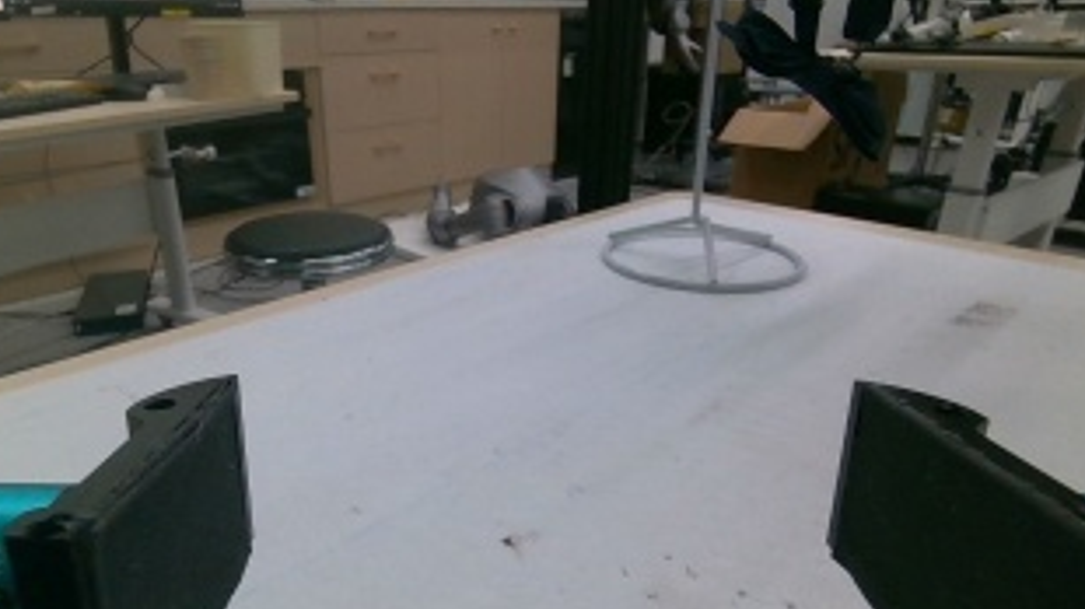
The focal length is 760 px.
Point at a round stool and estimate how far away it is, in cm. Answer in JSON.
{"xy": [309, 246], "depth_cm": 136.2}
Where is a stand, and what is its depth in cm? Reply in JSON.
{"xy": [761, 271], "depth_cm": 51.3}
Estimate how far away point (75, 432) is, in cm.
32.9
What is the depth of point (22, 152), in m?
2.175
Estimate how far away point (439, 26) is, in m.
3.018
